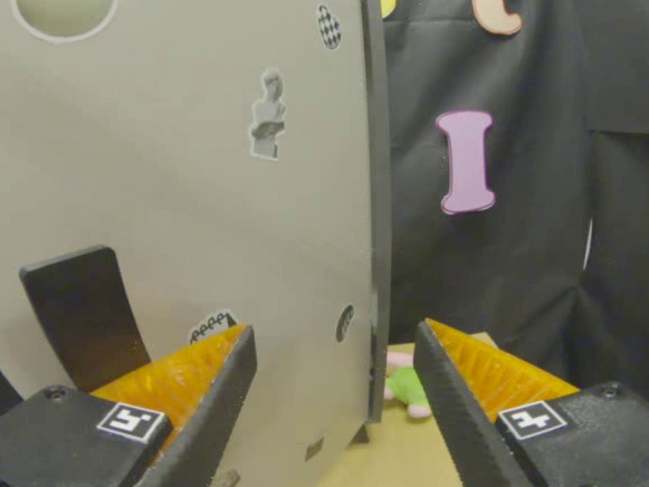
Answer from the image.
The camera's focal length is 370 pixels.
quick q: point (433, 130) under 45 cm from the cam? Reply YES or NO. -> NO.
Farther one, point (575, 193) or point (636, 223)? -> Point (575, 193).
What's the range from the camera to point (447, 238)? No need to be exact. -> 102 cm.
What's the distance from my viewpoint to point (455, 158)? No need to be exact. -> 94 cm.
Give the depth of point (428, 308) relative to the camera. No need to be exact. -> 109 cm.
